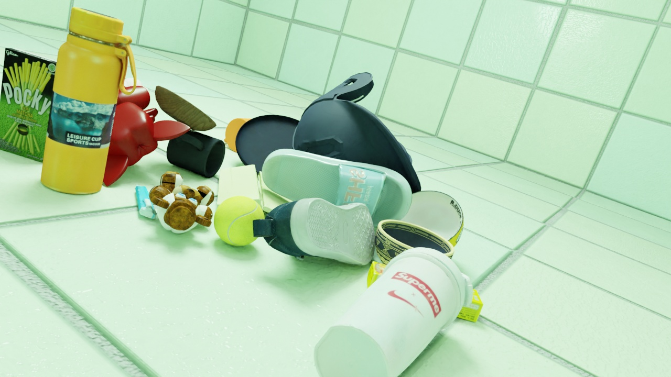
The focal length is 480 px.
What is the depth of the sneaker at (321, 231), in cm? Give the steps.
Edge pixels: (252, 221), (374, 235)
Actual size across the view ≈ 16.6 cm
Size in the image = √((374 - 252)² + (235 - 221)²) = 123 px
Distance = focal length · actual size / size in the image = 480 · 16.6 / 123 = 64.8 cm
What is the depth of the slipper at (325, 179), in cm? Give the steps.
Edge pixels: (264, 162), (409, 207)
Actual size across the view ≈ 24.1 cm
Size in the image = √((409 - 264)² + (207 - 162)²) = 152 px
Distance = focal length · actual size / size in the image = 480 · 24.1 / 152 = 76.1 cm
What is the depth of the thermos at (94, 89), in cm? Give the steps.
Edge pixels: (105, 15), (76, 193)
Actual size across the view ≈ 24.1 cm
Size in the image = √((105 - 76)² + (193 - 15)²) = 180 px
Distance = focal length · actual size / size in the image = 480 · 24.1 / 180 = 64.3 cm
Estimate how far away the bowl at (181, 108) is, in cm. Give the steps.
Edge pixels: (155, 89), (213, 128)
Actual size across the view ≈ 12.1 cm
Size in the image = √((213 - 155)² + (128 - 89)²) = 70 px
Distance = focal length · actual size / size in the image = 480 · 12.1 / 70 = 83.0 cm
